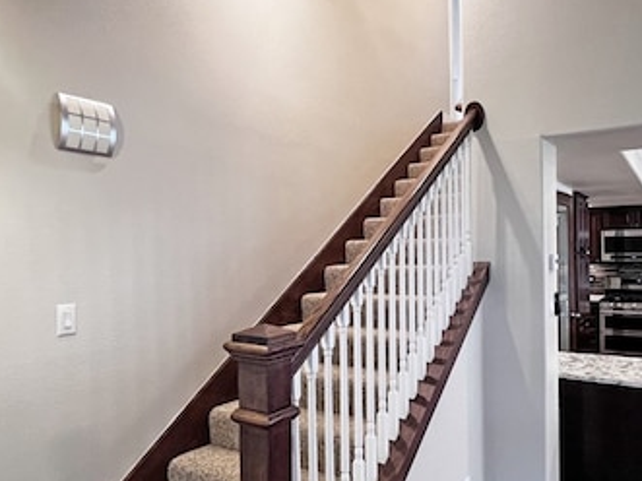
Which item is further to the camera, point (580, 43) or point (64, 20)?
point (580, 43)

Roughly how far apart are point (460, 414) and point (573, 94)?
1.61 meters

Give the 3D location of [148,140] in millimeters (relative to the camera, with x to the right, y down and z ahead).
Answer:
(-762, -440, 2542)

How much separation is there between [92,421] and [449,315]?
63.0 inches

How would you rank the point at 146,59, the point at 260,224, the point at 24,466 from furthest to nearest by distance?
1. the point at 260,224
2. the point at 146,59
3. the point at 24,466

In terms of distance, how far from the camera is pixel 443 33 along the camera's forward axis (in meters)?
5.18

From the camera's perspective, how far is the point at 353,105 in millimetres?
3893

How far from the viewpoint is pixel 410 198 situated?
2251 millimetres

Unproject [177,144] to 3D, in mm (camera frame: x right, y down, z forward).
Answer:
(-665, -444, 2667)

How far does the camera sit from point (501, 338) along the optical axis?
114 inches

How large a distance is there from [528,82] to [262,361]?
83.8 inches

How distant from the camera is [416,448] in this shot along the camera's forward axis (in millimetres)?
2131

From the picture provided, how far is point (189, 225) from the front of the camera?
270 centimetres

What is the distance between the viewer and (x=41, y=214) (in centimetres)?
216

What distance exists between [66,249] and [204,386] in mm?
935

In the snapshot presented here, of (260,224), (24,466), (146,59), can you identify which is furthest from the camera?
(260,224)

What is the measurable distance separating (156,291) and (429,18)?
366cm

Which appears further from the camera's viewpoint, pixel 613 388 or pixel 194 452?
pixel 613 388

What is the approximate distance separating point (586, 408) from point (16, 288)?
121 inches

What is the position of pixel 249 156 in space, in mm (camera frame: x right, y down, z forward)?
(-379, -446, 3041)

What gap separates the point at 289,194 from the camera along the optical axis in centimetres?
332

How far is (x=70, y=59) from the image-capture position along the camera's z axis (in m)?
2.27

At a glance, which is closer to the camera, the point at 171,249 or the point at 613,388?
the point at 171,249
